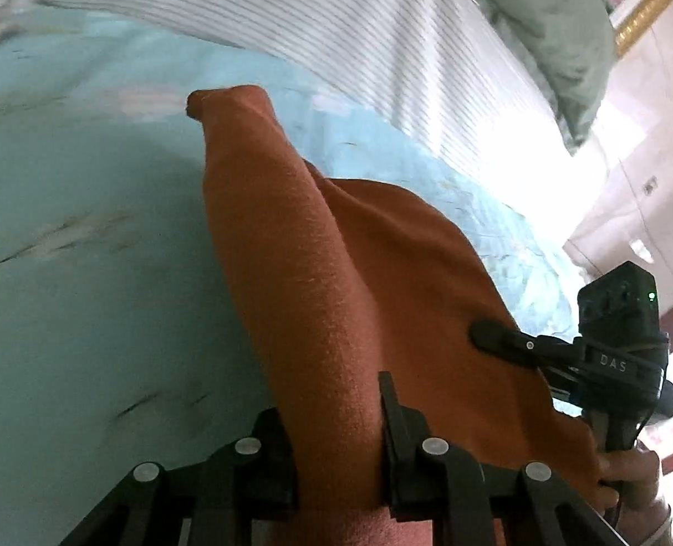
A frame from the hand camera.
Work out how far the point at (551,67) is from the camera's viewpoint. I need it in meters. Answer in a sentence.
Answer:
From where the picture was taken, the point at (551,67) is about 0.459 meters away.
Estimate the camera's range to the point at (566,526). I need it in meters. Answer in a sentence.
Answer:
The point at (566,526) has a depth from the camera of 0.047 meters.
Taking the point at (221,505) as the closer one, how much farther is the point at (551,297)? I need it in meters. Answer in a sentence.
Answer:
Relative to the camera, the point at (551,297) is deeper than the point at (221,505) by 0.474 meters.
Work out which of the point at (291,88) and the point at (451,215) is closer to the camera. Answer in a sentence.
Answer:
Of the two, the point at (291,88) and the point at (451,215), the one nearest the camera is the point at (291,88).
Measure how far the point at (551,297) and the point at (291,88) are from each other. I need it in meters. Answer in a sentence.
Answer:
The distance of the point at (551,297) from the point at (291,88) is about 0.537 meters.
